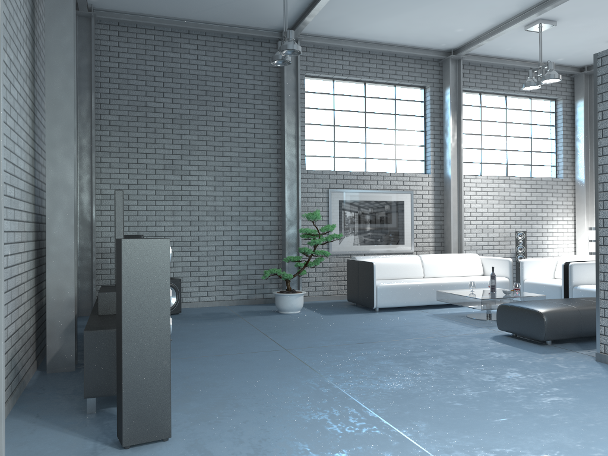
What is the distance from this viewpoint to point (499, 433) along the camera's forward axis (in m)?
2.78

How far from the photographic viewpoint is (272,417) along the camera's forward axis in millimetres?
3040

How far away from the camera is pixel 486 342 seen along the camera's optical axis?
5.00 metres

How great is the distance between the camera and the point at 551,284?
6.87 meters

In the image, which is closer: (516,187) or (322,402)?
(322,402)

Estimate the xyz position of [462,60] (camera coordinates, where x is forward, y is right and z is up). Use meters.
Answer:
(8.75, 2.64, 2.78)

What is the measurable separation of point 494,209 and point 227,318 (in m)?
5.22

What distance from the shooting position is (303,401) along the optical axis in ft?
10.9

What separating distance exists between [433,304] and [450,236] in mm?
1750

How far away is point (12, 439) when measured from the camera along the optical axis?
275 cm

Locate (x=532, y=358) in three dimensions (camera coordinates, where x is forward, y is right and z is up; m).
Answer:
(4.39, 1.90, -1.09)

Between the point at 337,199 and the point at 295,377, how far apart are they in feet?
15.2

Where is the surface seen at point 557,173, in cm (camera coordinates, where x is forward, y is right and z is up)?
(977, 471, 101)

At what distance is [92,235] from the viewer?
6765 mm

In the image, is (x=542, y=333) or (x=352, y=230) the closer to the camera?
(x=542, y=333)

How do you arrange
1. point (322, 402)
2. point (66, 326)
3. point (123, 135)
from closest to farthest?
point (322, 402) < point (66, 326) < point (123, 135)

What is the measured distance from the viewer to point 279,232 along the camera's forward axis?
7889mm

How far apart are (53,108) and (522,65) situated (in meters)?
7.86

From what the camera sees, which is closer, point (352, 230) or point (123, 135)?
point (123, 135)

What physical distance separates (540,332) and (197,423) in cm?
333

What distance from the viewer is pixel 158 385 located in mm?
2683

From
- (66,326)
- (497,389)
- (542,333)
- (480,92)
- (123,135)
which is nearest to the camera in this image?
(497,389)

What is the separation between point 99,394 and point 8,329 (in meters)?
0.68
